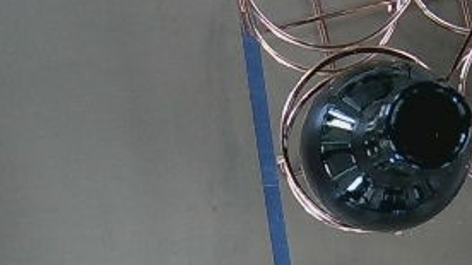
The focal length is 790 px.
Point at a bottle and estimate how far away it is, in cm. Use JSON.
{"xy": [385, 135], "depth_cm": 23.5}
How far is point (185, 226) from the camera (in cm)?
48.7
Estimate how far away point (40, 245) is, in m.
0.49
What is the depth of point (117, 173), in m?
0.49
